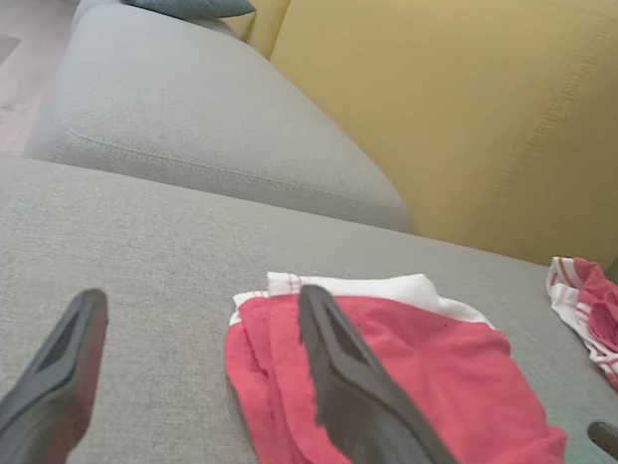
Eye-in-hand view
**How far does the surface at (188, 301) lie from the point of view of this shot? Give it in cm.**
Roughly 28.8 cm.

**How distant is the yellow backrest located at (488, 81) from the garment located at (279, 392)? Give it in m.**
Roughly 0.690 m.

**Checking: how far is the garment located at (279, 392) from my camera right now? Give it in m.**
Roughly 0.218 m.

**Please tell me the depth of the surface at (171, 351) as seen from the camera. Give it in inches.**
Roughly 9.7 in.

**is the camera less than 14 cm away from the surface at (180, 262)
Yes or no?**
No.

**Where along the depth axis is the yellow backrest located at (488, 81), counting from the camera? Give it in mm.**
Roughly 785 mm.

